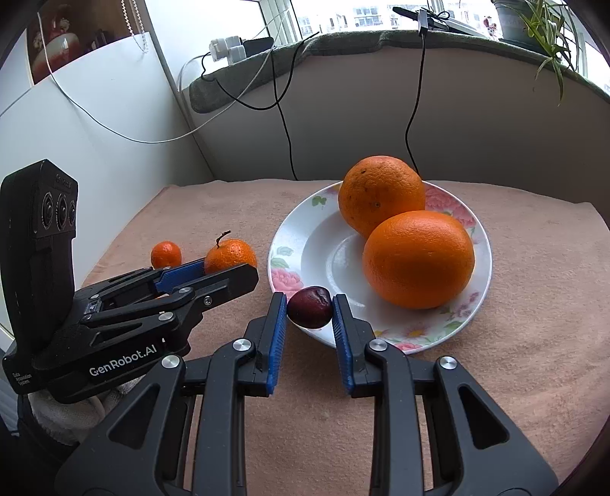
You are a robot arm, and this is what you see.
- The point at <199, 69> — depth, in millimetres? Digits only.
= 428
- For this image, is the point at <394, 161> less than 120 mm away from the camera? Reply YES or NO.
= NO
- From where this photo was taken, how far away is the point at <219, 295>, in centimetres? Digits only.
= 11.8
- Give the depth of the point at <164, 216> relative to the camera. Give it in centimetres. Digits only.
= 36.4
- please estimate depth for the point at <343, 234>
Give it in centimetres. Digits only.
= 22.0
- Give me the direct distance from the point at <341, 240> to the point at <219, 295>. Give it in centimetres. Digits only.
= 13.0
